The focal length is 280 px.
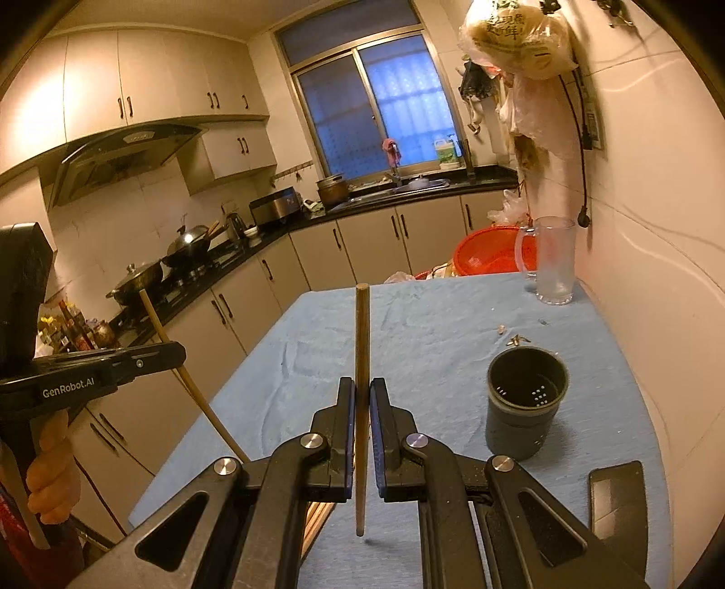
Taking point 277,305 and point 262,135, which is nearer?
point 277,305

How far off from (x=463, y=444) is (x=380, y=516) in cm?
12.3

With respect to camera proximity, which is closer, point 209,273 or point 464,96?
point 209,273

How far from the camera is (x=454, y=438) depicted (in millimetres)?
287

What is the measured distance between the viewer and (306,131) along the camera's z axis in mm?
1852

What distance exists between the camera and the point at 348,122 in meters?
1.829

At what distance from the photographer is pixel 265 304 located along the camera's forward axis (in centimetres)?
151.0

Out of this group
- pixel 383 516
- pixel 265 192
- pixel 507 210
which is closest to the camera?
pixel 383 516

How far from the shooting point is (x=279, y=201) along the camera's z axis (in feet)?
5.404

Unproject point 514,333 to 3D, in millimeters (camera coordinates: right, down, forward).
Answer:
(257, 33, 400)

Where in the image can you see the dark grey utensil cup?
(525, 403)

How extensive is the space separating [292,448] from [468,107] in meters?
2.073

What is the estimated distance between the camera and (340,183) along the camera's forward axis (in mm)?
1845

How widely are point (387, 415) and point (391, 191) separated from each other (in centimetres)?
176.8

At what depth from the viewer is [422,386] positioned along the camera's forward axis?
37.4 centimetres

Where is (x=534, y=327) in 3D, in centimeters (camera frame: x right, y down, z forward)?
(29.6, 2.4, 39.5)

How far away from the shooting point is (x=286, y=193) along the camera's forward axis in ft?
5.488

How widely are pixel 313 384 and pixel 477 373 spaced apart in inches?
10.11
